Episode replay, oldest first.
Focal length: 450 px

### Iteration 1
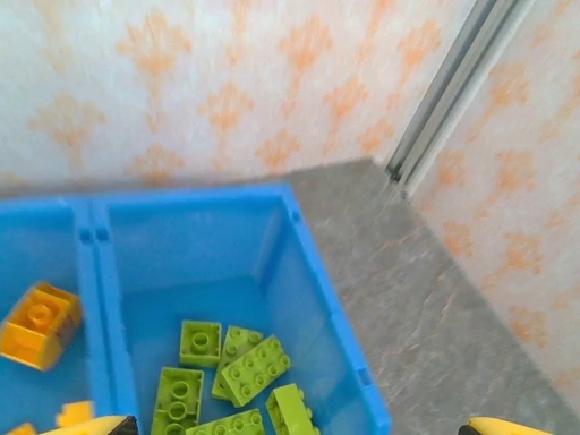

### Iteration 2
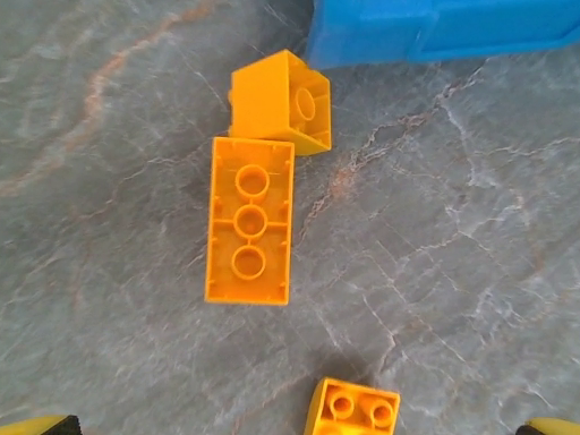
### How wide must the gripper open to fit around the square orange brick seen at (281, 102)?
4.3cm.

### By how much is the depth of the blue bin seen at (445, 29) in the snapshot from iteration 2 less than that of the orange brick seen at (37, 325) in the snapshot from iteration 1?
15.7cm.

